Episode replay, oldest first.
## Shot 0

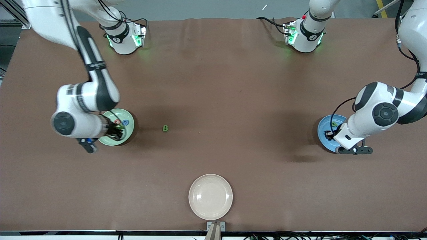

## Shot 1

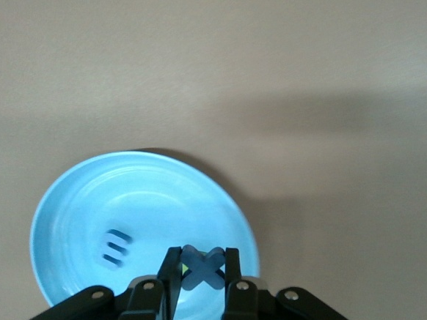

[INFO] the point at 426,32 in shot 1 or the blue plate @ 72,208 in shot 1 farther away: the blue plate @ 72,208 in shot 1
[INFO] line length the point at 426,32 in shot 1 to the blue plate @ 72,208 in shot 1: 321 millimeters
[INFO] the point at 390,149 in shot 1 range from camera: 227 millimeters
